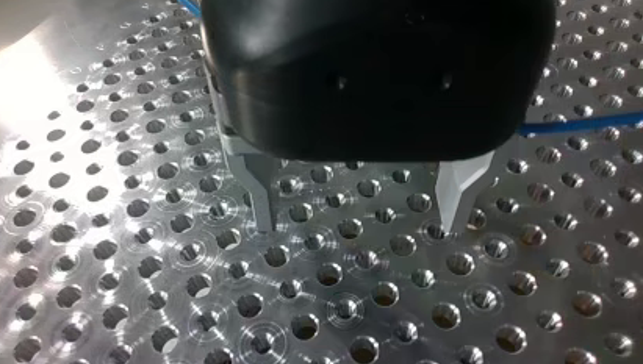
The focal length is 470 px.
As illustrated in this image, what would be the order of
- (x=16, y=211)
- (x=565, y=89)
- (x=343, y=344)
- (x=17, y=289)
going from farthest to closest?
(x=565, y=89) > (x=16, y=211) > (x=17, y=289) > (x=343, y=344)

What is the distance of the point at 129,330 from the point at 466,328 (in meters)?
0.109

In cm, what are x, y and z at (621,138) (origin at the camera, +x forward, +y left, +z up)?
(19.2, -12.1, 1.8)

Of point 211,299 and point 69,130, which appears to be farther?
point 69,130

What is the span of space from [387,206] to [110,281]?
4.06 inches

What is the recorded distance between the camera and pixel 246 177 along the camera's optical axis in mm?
142

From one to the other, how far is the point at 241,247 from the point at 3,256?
89 mm

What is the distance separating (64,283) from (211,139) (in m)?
0.080

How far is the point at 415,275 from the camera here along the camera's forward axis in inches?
6.36

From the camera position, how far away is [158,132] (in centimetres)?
21.3

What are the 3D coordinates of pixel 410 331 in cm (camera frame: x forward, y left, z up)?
(14.9, -2.8, -4.8)

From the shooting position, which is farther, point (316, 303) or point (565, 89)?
point (565, 89)

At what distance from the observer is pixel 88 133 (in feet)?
0.707

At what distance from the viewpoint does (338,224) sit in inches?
6.92

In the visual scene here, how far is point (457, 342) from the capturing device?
14.6cm

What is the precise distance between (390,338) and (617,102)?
0.482ft

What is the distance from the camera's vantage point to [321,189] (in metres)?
0.186

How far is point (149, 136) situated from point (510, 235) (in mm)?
154

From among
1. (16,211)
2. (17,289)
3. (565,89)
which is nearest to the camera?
(17,289)

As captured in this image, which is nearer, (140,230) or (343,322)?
(343,322)

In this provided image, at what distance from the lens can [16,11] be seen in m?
0.284

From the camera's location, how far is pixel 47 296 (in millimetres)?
166

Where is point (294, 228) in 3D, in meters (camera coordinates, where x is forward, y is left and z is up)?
(0.176, 0.010, -0.017)
